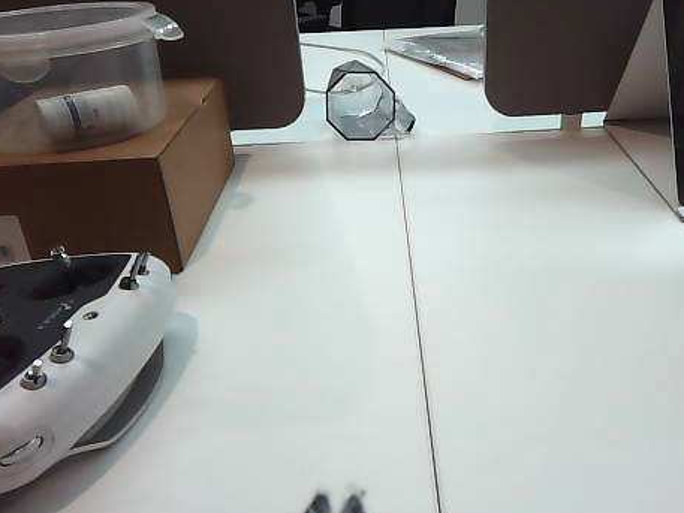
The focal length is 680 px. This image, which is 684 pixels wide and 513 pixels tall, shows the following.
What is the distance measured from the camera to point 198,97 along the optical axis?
609 millimetres

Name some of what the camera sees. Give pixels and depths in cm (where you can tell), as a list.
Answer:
- brown cardboard box [78, 175]: 48.0 cm
- clear plastic container [57, 75]
- white remote controller [26, 344]: 34.4 cm

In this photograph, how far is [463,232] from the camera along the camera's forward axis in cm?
53.7

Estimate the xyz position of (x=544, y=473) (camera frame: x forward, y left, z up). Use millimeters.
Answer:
(310, -94, -101)

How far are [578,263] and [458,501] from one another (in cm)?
23.6

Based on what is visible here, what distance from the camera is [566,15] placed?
671mm

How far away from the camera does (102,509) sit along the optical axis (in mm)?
320

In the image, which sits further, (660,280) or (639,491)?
(660,280)

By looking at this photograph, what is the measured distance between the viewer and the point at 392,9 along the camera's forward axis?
218.9 centimetres

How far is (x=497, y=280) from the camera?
466 millimetres

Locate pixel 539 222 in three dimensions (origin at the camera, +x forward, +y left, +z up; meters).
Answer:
(0.543, -0.161, 0.028)

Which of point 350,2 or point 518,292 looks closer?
point 518,292

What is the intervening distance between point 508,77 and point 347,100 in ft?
0.578

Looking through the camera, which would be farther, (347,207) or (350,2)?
(350,2)

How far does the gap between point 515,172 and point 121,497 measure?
17.92 inches

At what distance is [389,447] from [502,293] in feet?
0.519

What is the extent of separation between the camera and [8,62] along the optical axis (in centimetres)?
47.0

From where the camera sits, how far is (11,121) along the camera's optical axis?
0.486 m
